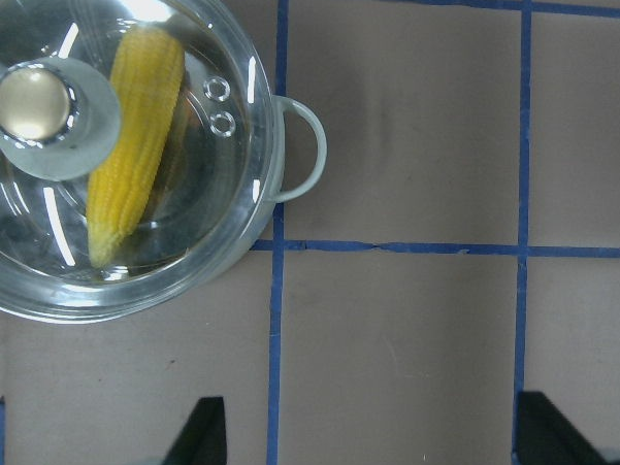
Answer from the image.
With depth held fixed, what translation aligns the gripper with the corn near (148, 68)? Tell me briefly.
=> Roughly 146mm to the left and 158mm up.
Could you tell me the side and height adjustment to line the gripper up with the lid near (138, 127)? Answer in a sentence.
=> Shift it 154mm to the left and 116mm up.
How far ahead, along the approach direction, is the corn near (148, 68) from the gripper fingers? Tell me briefly.
=> Around 201mm to go.
Is the lid near (138, 127) still farther away than 100mm along the line the tool tip is pointing? Return a boolean.
=> True
